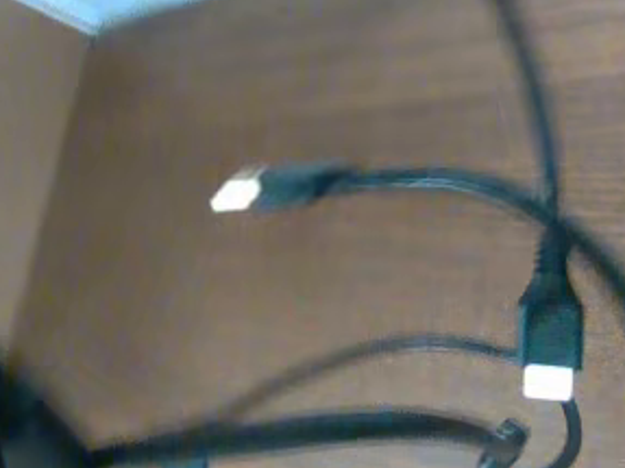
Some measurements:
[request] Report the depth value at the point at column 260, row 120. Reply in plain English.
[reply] The point at column 260, row 120 is at a depth of 62.3 cm.
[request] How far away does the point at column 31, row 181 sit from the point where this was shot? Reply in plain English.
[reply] From where the picture was taken, the point at column 31, row 181 is about 84.6 cm away.
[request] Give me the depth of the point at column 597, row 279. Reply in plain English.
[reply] The camera's distance to the point at column 597, row 279 comes out to 38.7 cm.
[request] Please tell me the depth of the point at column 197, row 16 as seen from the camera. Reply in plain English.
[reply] Looking through the camera, the point at column 197, row 16 is about 73.8 cm away.
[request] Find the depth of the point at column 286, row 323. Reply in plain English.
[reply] The distance from the camera to the point at column 286, row 323 is 54.1 cm.
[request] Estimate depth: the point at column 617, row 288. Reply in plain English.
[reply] Seen from the camera, the point at column 617, row 288 lies at a depth of 37.8 cm.
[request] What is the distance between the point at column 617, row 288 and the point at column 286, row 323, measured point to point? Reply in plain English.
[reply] The distance from the point at column 617, row 288 to the point at column 286, row 323 is 25.0 cm.
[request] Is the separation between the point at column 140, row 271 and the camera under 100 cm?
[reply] Yep
